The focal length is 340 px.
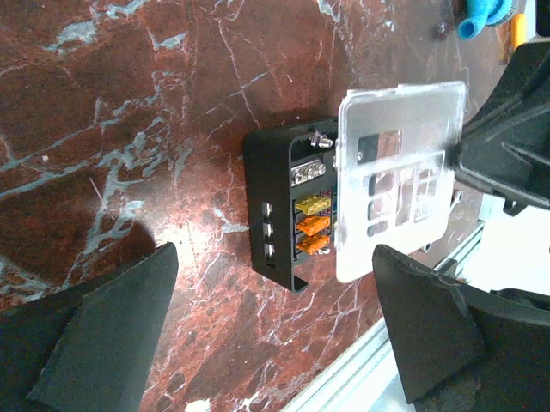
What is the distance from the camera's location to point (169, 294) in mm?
138

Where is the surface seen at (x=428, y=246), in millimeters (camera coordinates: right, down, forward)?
(199, 52, 437)

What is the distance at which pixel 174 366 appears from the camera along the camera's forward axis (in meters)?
0.177

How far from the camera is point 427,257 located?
46.6 centimetres

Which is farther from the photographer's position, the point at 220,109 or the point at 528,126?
the point at 528,126

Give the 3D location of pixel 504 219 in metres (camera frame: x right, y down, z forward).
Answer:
(0.455, 0.024, 0.665)

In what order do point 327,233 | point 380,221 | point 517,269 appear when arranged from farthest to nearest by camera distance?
1. point 517,269
2. point 327,233
3. point 380,221

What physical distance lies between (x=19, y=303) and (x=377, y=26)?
0.866 feet

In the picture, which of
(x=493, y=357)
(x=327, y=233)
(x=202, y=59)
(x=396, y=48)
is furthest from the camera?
(x=396, y=48)

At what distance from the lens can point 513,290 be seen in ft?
1.449

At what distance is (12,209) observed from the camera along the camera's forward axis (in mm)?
110

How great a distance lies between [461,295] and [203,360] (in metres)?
0.152

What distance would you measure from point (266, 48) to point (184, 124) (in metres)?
0.062

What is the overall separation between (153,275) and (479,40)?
1.555 ft

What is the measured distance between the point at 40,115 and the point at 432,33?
330mm

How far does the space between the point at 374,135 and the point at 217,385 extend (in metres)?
0.172

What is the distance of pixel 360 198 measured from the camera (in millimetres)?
156

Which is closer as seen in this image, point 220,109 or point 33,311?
point 33,311

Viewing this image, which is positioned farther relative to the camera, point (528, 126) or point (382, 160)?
point (528, 126)

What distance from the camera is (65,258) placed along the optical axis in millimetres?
125

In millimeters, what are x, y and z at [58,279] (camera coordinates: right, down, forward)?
(-82, 27, 125)

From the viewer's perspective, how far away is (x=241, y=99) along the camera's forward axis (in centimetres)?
16.8

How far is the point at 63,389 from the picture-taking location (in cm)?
7.2
